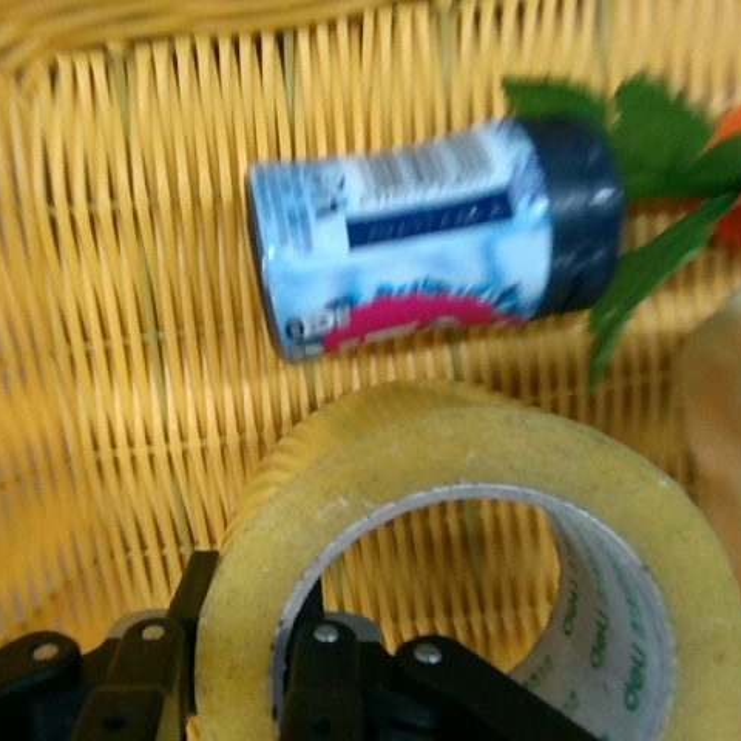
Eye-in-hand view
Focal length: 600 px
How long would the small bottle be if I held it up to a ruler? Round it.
8 cm
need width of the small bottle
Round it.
4 cm
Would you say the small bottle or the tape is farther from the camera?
the tape
